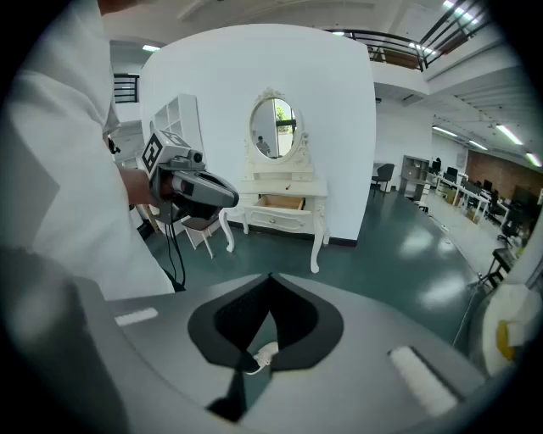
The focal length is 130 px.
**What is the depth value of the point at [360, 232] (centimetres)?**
156.8 centimetres

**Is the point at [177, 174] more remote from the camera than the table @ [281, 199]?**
No

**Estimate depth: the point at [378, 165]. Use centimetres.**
217.4 centimetres

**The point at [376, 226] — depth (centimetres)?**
161.2 centimetres

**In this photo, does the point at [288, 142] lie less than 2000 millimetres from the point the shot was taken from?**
Yes

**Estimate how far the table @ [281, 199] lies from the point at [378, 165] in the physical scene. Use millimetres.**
2699 millimetres

